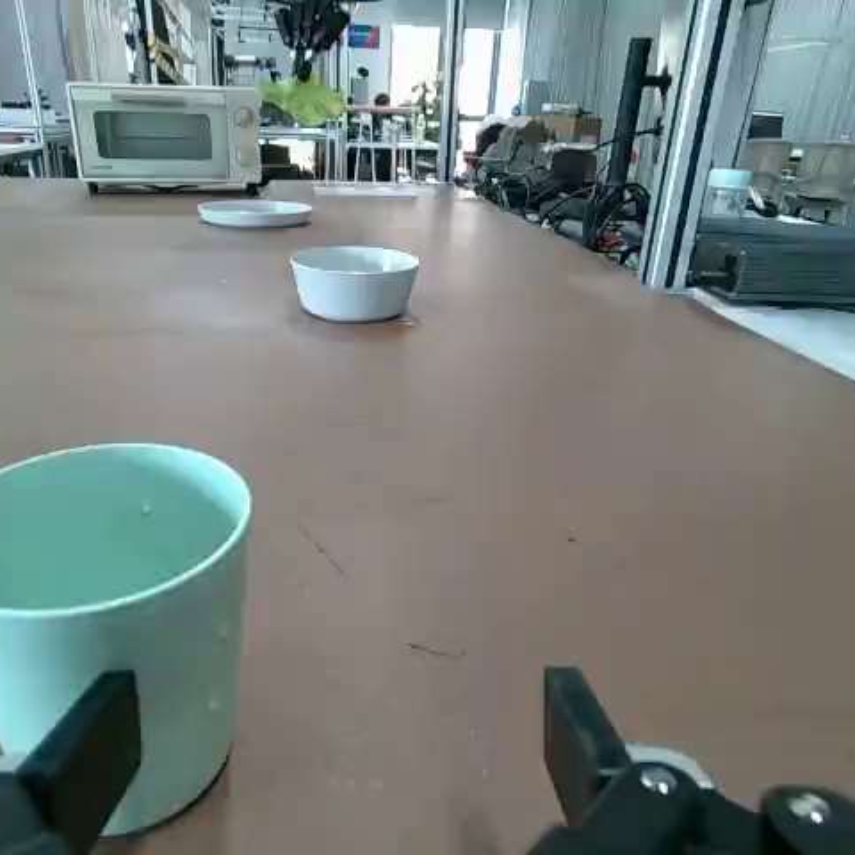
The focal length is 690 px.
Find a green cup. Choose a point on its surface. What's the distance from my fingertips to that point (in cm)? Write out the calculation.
Where the fingertips would meet: at (347, 672), depth ≈ 15.6 cm
Green cup: at (75, 565), depth ≈ 19.9 cm
Forward = object depth − fingertip depth = 19.9 − 15.6 = 4.3 cm
Right of the fingertips ≈ -8.1 cm
Down from the fingertips ≈ -1.5 cm
Straight-line distance = √(forward² + right² + down²) = √(4.3² + (-8.1)² + (-1.5)²) = 9.3 cm
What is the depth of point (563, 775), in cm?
12.1
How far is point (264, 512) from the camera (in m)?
0.33
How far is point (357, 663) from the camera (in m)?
0.24
